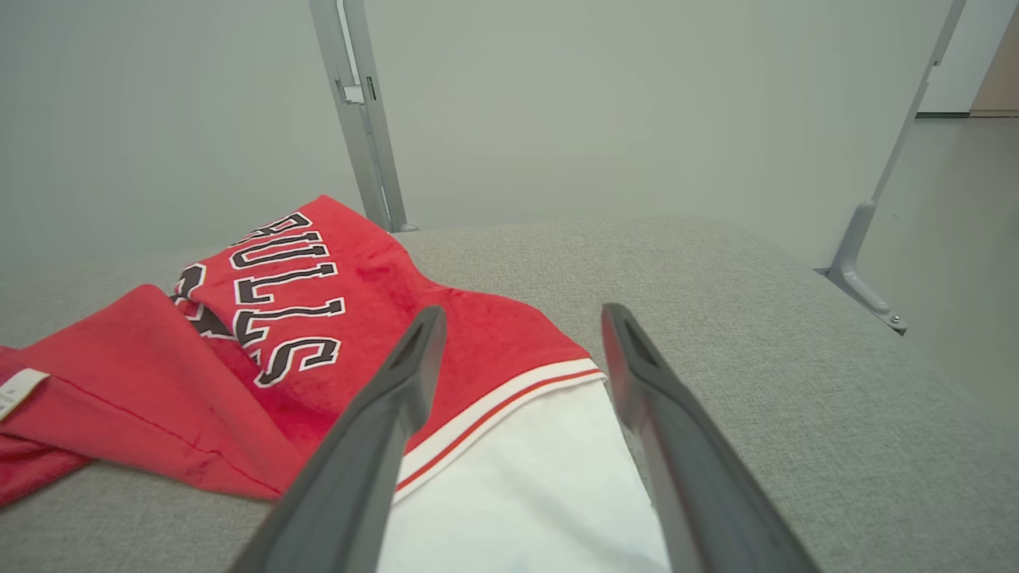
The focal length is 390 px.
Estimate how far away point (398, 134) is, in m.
0.683
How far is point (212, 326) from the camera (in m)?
0.242
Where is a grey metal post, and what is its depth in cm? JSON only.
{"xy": [362, 111], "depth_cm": 65.5}
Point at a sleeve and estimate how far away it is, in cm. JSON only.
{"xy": [509, 493], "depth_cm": 18.4}
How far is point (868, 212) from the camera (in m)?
0.803
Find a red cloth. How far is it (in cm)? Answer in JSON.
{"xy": [493, 342], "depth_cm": 23.8}
